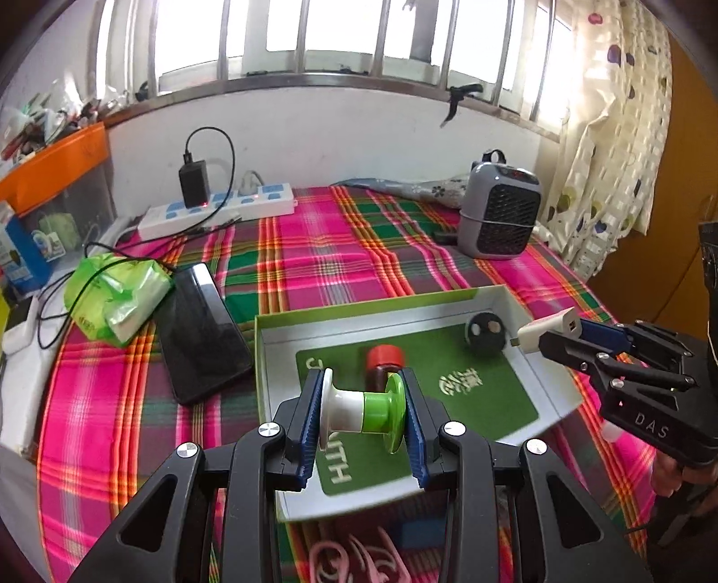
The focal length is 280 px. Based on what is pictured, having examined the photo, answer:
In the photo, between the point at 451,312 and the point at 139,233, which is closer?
the point at 451,312

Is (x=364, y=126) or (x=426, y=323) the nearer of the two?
(x=426, y=323)

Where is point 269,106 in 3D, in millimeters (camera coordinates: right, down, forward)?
(-153, -345, 371)

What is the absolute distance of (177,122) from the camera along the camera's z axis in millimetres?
333

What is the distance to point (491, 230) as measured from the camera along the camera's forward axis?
1.021 ft

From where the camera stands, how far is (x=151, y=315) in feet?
0.747

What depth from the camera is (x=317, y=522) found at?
0.431ft

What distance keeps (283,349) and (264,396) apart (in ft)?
0.172

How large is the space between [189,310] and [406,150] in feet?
1.569

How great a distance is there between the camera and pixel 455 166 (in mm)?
526

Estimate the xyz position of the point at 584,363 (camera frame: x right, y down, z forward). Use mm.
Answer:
(126, 32, 114)

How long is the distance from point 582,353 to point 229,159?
55.5cm

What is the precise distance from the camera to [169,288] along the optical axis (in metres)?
0.238

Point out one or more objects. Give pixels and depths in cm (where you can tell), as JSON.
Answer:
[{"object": "green tissue pack", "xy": [114, 296]}, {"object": "black phone", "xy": [202, 332], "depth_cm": 21.5}, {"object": "power strip", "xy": [251, 205], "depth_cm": 36.5}, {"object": "shallow box lid", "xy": [264, 354]}]

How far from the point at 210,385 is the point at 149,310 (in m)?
0.108

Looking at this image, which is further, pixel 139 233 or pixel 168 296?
pixel 139 233

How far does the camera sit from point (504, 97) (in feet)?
1.546

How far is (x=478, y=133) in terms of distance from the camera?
1.564ft
